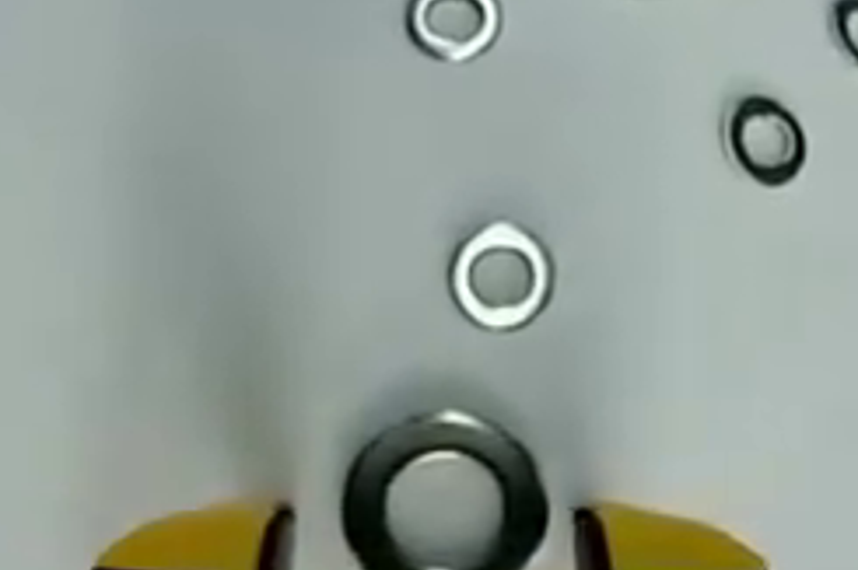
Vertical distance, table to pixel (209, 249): 0 centimetres
